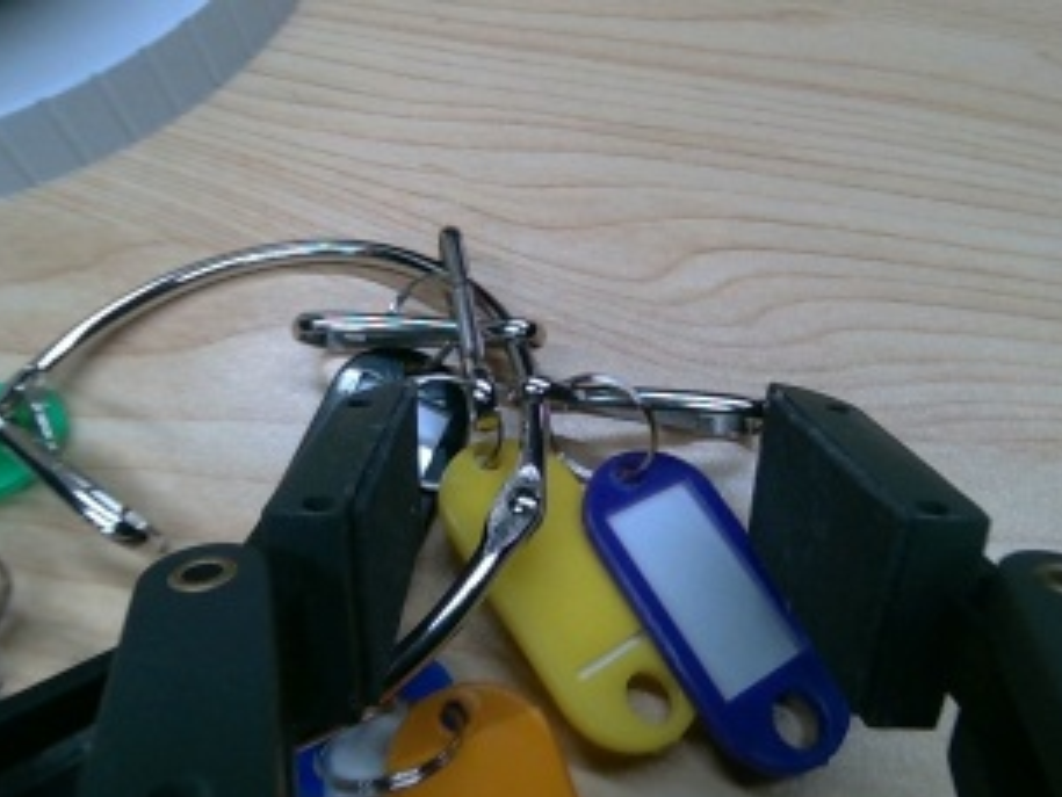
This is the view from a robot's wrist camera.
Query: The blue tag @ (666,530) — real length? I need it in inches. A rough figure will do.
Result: 2 inches
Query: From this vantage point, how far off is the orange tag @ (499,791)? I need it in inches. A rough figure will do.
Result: 4 inches
